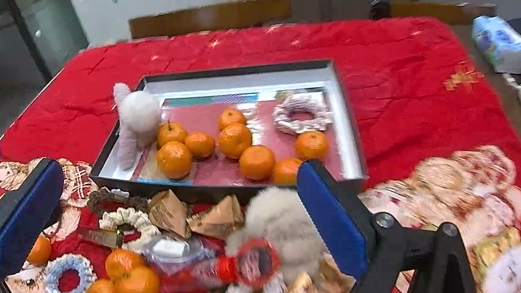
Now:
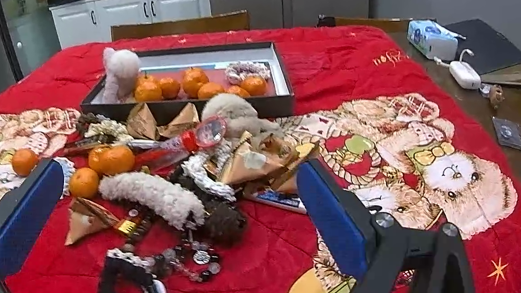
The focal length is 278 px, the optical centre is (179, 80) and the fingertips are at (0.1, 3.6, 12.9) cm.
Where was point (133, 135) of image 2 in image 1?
[158, 227]
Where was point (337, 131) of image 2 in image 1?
[410, 219]
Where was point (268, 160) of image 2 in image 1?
out of view
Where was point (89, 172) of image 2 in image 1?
[107, 291]
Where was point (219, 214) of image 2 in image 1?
out of view
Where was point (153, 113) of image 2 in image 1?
[182, 199]
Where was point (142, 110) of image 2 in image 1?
[167, 198]
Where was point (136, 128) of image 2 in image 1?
[160, 221]
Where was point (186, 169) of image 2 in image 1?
out of view
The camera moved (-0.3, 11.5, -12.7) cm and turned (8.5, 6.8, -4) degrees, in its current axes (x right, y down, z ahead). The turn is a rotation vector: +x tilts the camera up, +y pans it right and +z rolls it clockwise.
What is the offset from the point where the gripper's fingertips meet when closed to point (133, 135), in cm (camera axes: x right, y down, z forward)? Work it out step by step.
Same point in image 1: (158, 227)
Lens distortion: too large to triangulate
Depth ~ 35.8 cm
Right of the camera ~ -6.1 cm
Down from the camera ~ 7.3 cm
Offset = (right, down, depth) - fingertips = (-6.1, 7.3, 35.8) - (0.1, 3.6, 12.9) = (-6.2, 3.7, 22.9) cm
Between the fingers? no
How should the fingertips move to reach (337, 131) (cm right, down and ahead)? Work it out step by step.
Same point in image 1: (410, 219)
Lens distortion: too large to triangulate
Depth ~ 30.6 cm
Right of the camera ~ 20.1 cm
Down from the camera ~ 6.5 cm
Offset = (right, down, depth) - fingertips = (20.1, 6.5, 30.6) - (0.1, 3.6, 12.9) = (20.0, 2.9, 17.7) cm
Between the fingers? no
